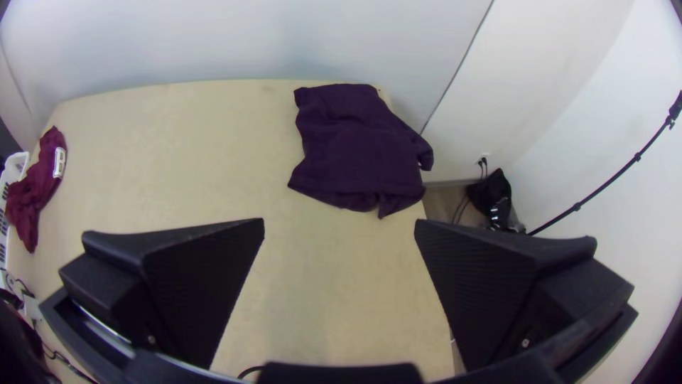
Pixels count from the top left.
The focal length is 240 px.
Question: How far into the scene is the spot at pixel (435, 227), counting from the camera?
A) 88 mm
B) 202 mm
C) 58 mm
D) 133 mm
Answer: A) 88 mm

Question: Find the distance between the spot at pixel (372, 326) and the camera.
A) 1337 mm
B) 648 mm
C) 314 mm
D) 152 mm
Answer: C) 314 mm

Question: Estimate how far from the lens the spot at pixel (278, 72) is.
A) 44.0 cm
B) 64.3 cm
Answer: B) 64.3 cm

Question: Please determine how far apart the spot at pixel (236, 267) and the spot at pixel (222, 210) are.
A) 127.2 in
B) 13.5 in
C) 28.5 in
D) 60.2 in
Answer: B) 13.5 in

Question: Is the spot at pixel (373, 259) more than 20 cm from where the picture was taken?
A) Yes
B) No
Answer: A) Yes

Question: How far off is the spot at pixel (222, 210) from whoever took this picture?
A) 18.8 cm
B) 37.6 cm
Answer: B) 37.6 cm

